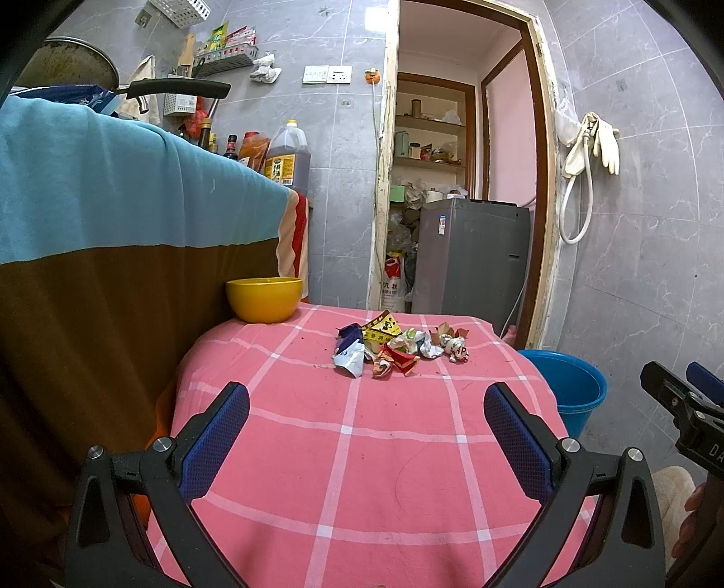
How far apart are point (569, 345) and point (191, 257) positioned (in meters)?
1.255

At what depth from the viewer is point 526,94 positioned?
1.091 metres

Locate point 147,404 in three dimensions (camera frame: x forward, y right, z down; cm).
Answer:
(19.2, -20.6, 9.5)

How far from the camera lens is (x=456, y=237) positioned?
1247mm

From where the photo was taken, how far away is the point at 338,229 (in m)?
0.886

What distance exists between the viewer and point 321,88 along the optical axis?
2.438 feet

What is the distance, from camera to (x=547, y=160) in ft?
2.780

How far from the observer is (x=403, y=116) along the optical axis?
1.826 metres

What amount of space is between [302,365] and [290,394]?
0.063 m

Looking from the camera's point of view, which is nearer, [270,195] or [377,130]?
[270,195]

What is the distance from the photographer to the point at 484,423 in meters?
0.235

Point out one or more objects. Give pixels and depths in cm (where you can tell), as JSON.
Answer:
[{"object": "pink checked tablecloth", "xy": [353, 452], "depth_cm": 20.0}, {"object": "yellow bowl", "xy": [263, 298], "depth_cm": 40.2}, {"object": "trash", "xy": [398, 346]}]

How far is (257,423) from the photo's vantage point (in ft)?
0.714

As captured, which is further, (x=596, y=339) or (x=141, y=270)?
(x=596, y=339)

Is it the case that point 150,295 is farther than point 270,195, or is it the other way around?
point 270,195

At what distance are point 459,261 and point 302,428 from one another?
1.223 metres

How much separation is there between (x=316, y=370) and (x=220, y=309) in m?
0.215

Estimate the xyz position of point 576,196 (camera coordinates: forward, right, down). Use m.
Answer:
(0.826, 0.878, -0.443)
